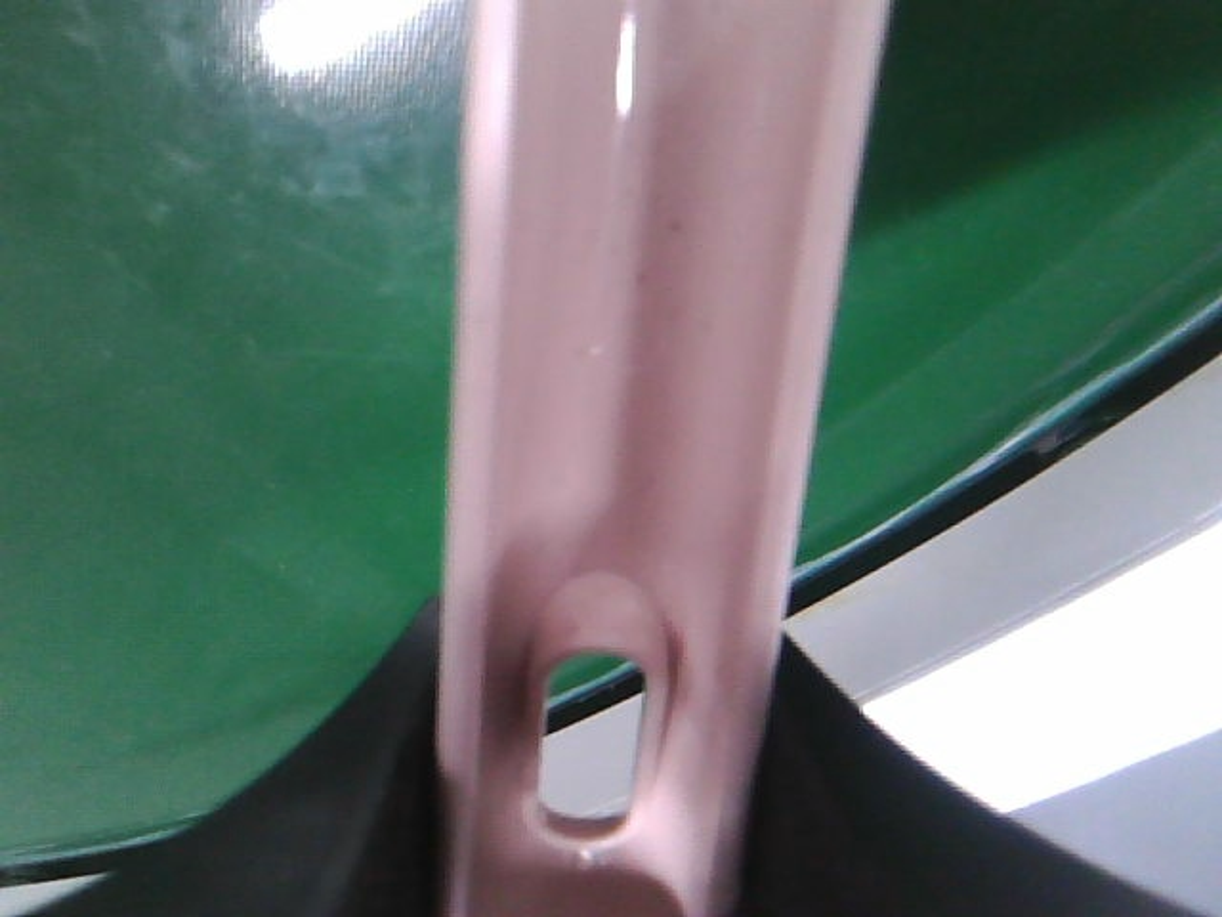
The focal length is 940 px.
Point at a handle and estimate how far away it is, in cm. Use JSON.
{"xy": [650, 383], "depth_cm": 8.8}
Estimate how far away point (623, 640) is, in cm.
9.2
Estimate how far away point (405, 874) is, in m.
0.081
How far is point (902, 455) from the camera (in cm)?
20.6
